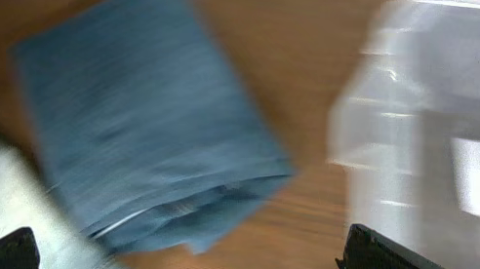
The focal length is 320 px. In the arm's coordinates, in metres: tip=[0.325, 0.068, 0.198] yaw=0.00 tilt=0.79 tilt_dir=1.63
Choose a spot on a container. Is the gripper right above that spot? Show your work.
Container: pixel (418, 116)
Spot straight below the gripper: (203, 241)
Offset right in the picture ≈ 0.214 m
Offset up in the picture ≈ 0.120 m
Picture right, in the arm's axes = (cos(yaw), sin(yaw)) = (cos(0.00), sin(0.00)) = (1.000, 0.000)
Picture up, in the arm's axes = (-sin(yaw), cos(yaw)) = (0.000, 1.000)
Move = offset right × picture right + offset up × picture up = 0.214 × (1.000, 0.000) + 0.120 × (0.000, 1.000) = (0.214, 0.120) m
New position = tip + move = (0.325, 0.068) + (0.214, 0.120) = (0.539, 0.188) m
Length of the move = √(0.214² + 0.120²) = 0.245 m
Lined up (within 0.02 m)? 0.245 ≥ 0.02, so no
